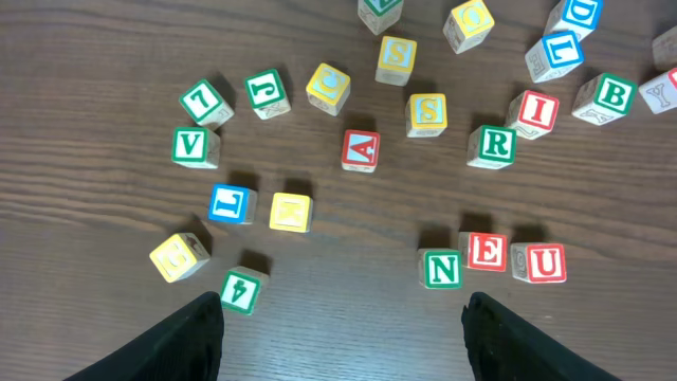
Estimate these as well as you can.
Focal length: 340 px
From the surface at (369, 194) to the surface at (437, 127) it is 3 inches.
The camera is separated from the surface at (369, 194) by 12 inches.
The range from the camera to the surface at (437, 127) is 11 inches.
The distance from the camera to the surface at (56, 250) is 12 inches.
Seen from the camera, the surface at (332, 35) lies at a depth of 13 inches.
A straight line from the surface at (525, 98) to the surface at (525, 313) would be 7 inches long.
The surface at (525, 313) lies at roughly 12 inches from the camera.
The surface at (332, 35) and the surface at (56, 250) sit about 13 inches from each other.
